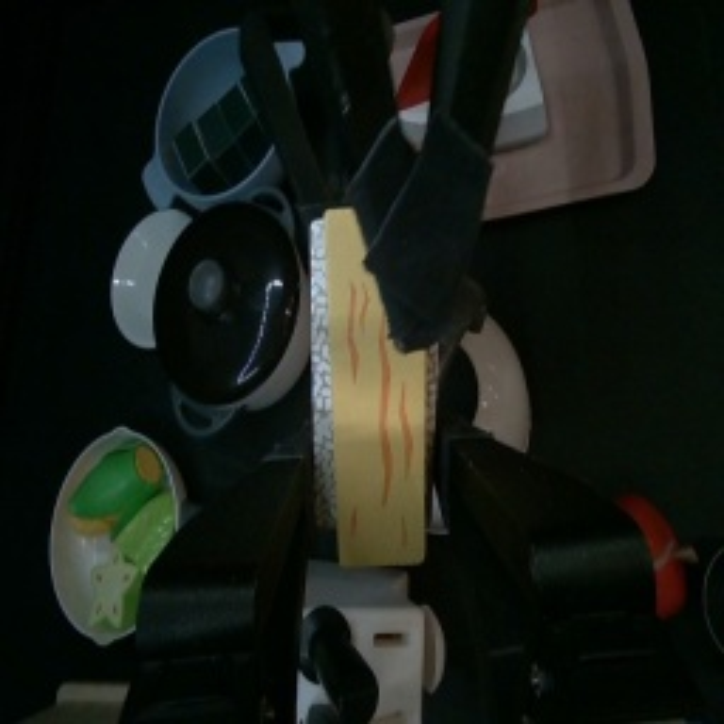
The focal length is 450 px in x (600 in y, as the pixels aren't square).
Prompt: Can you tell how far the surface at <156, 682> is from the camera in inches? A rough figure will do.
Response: 3 inches

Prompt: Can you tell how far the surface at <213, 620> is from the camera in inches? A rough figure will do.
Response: 3 inches

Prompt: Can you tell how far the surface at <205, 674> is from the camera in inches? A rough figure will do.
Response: 3 inches

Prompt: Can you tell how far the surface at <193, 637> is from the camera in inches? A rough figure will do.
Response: 3 inches

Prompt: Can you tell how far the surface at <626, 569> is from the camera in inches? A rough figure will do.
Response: 3 inches

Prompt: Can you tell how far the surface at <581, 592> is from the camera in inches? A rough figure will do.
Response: 3 inches

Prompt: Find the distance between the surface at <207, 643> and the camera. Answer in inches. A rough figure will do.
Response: 3 inches

